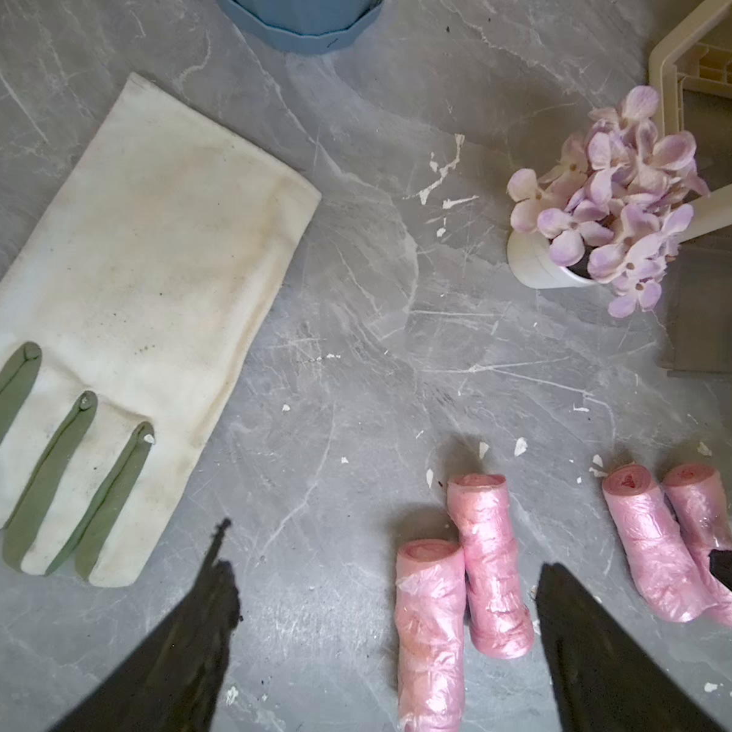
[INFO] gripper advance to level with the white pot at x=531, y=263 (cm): 21
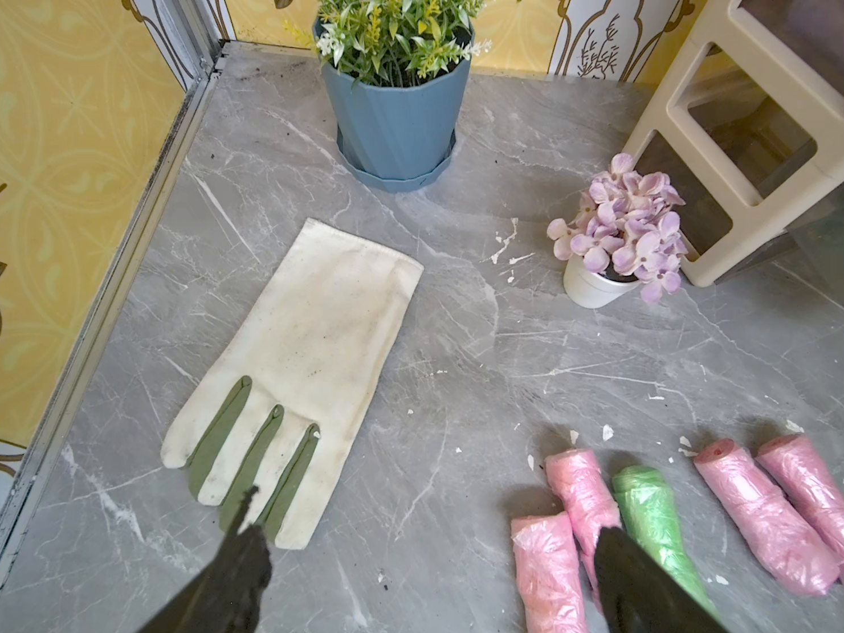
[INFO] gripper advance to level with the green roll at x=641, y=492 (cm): 14
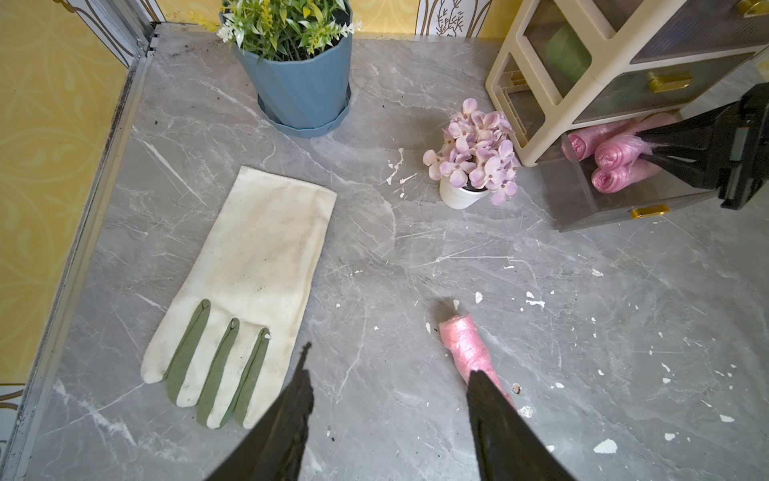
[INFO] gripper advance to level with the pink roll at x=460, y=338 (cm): 14
